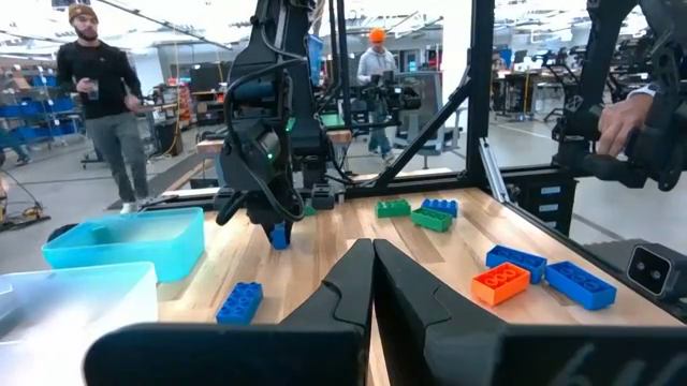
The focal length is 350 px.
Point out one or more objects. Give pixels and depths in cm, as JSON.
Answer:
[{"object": "table", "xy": [354, 227], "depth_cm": 60.8}, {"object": "blue block", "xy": [280, 235], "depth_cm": 54.4}]

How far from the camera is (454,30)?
3.79 meters

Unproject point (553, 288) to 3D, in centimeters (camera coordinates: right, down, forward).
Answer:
(24.1, 10.8, 40.0)

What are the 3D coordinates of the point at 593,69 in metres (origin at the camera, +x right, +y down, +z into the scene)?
(0.472, -0.243, 0.658)

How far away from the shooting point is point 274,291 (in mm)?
438

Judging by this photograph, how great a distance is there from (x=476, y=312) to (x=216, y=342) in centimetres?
4.7

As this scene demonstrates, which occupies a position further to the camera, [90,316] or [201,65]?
[201,65]

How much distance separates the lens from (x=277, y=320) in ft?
1.26

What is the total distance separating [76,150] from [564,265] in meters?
7.09

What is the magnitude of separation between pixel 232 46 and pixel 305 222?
4426 mm

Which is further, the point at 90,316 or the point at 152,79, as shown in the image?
the point at 152,79

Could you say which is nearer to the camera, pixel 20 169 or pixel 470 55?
pixel 470 55

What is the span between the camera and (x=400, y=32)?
420.4cm

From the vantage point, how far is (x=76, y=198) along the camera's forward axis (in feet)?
12.09

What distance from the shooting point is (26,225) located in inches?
120.20

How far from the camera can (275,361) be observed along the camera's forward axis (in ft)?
0.12

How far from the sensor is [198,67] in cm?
455.0

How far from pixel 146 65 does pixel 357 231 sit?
508.9 centimetres
